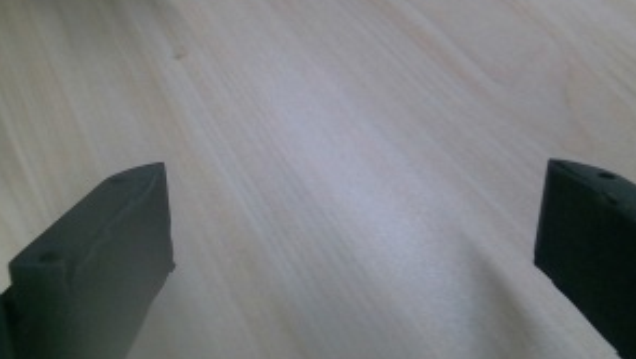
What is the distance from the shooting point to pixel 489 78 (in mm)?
152

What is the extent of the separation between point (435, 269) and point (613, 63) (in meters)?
0.092

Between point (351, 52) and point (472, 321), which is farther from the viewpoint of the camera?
point (351, 52)

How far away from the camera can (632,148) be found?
0.448ft

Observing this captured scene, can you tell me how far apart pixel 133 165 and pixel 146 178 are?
0.082 m

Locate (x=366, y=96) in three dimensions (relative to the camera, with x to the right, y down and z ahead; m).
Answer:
(0.016, -0.027, 0.154)

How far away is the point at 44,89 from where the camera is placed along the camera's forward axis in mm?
169

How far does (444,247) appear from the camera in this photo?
5.07 inches

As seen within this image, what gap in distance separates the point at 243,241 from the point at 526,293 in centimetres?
7.7

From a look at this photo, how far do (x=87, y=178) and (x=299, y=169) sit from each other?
0.225 feet

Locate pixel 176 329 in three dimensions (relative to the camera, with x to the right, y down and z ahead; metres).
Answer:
(-0.037, 0.040, 0.125)

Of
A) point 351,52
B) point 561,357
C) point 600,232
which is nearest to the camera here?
point 600,232

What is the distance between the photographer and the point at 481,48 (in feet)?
0.518

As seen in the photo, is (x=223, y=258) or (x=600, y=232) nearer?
(x=600, y=232)

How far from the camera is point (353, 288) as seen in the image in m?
0.126

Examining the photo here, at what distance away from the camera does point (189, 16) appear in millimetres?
178

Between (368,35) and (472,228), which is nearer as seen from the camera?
(472,228)

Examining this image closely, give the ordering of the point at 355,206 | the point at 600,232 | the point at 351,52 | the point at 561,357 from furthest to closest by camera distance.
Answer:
the point at 351,52 > the point at 355,206 > the point at 561,357 > the point at 600,232

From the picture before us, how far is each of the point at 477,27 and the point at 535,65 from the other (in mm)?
24

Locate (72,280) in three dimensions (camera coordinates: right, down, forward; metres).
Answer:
(-0.028, 0.011, 0.054)

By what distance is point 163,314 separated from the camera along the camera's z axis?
128 millimetres

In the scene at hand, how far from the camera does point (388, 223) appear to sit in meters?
0.133

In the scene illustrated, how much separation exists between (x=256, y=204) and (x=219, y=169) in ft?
0.057
